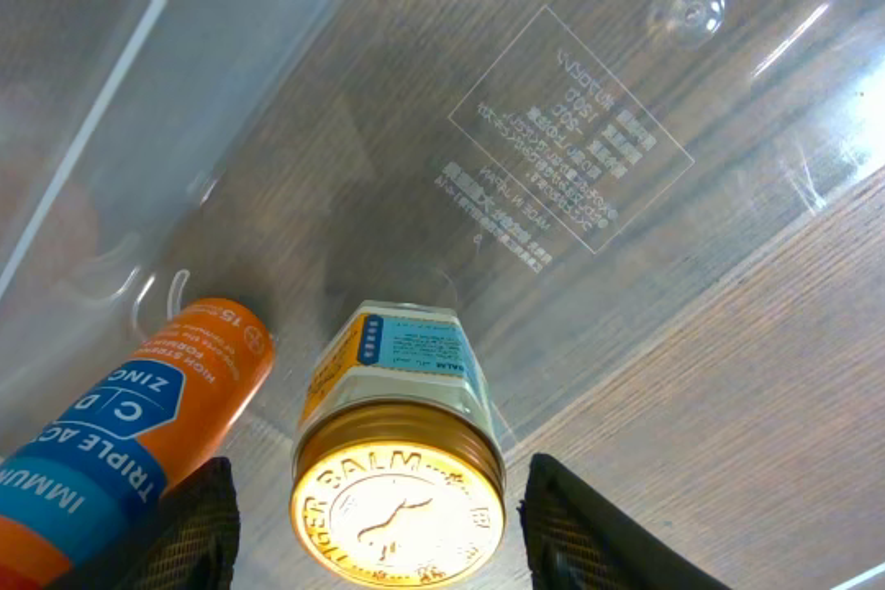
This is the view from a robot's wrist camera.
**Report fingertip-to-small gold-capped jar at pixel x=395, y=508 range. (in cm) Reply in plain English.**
About 0.7 cm from the small gold-capped jar at pixel x=395, y=508.

